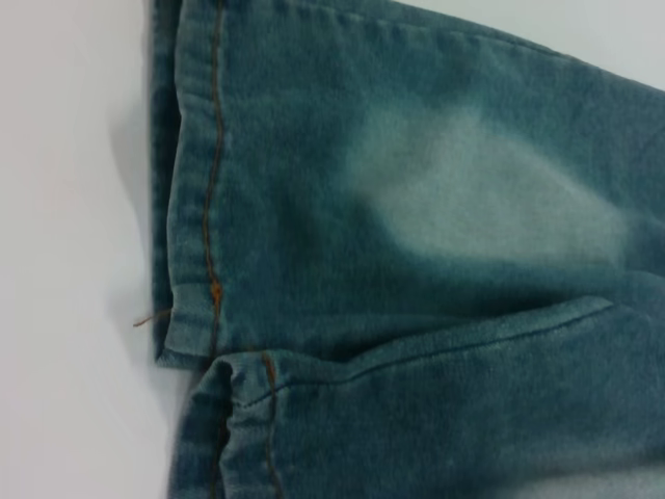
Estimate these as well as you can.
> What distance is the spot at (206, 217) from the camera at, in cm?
22.9 cm.
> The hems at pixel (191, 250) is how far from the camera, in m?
About 0.223 m.
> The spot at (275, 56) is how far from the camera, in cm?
It's roughly 27.6 cm from the lens.
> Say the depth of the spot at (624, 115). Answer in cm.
Estimated at 38.5 cm.
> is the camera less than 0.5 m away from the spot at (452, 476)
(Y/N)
Y
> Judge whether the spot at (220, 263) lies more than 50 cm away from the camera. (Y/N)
N
